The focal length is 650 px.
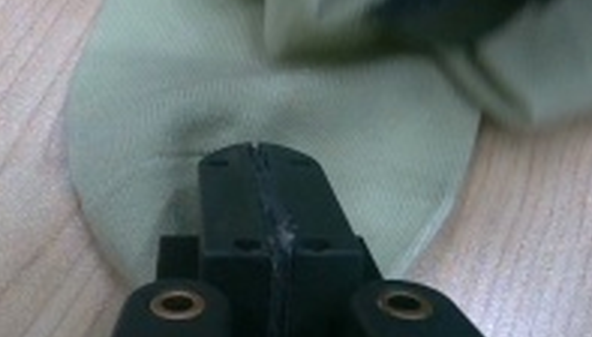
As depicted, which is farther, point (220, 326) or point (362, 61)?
point (362, 61)

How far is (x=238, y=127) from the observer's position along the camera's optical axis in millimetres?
106

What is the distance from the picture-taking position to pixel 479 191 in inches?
5.03

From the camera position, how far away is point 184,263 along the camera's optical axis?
0.271 feet

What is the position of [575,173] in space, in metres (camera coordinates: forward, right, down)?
(0.135, 0.053, 0.001)

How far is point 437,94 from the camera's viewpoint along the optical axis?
0.134 metres

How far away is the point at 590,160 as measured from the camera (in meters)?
0.137

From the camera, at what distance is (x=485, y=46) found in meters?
0.136

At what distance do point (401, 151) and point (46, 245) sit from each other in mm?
62

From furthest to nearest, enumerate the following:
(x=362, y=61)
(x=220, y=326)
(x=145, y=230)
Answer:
(x=362, y=61) > (x=145, y=230) > (x=220, y=326)

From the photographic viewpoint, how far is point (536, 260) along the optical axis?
124 mm

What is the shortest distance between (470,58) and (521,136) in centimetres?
1.9

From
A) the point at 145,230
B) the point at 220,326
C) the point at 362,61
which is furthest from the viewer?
the point at 362,61

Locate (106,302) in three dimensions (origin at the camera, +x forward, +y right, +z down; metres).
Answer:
(0.102, -0.031, 0.022)

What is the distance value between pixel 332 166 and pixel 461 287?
32 millimetres

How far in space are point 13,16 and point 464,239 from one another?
0.098 meters

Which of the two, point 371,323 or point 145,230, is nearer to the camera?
point 371,323

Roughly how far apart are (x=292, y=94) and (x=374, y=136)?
1.5 cm

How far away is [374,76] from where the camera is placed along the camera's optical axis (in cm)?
12.2

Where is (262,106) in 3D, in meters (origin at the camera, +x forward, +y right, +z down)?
(0.108, -0.006, -0.010)

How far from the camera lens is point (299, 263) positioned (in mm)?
75

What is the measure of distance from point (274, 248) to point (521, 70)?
0.269 ft
